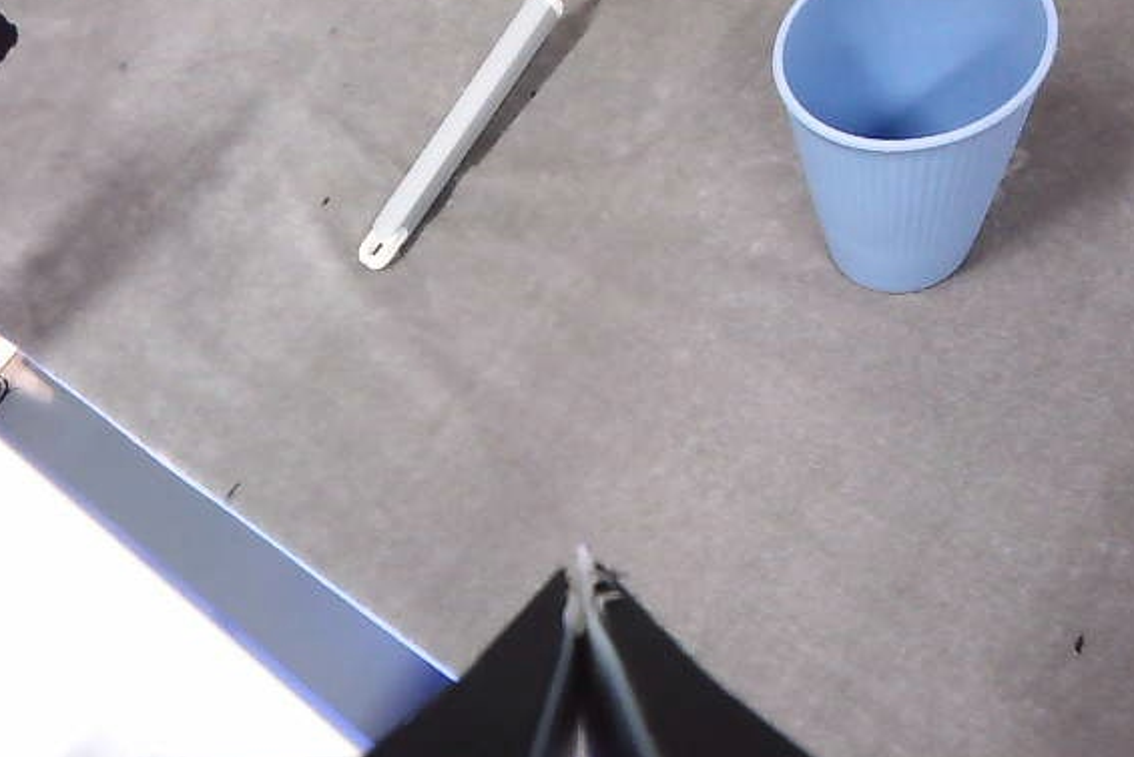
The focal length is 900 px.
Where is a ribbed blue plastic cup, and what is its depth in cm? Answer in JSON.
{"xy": [914, 57], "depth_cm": 32.4}
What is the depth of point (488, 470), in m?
0.387
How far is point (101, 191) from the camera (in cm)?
52.1
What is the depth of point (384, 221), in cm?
44.8
